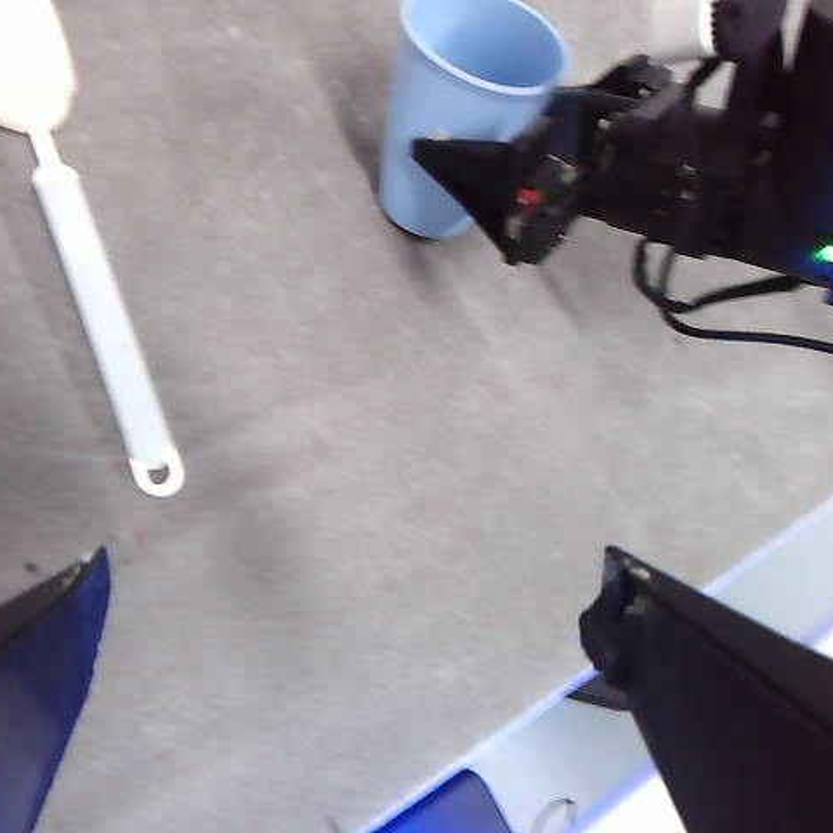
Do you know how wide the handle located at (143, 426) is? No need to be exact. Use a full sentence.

A gripper closing on the handle located at (143, 426) needs an opening of about 2 cm.

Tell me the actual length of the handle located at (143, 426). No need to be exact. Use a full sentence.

The estimated length of the handle located at (143, 426) is 17 cm.

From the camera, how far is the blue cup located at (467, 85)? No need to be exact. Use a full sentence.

The depth of the blue cup located at (467, 85) is 35 cm.

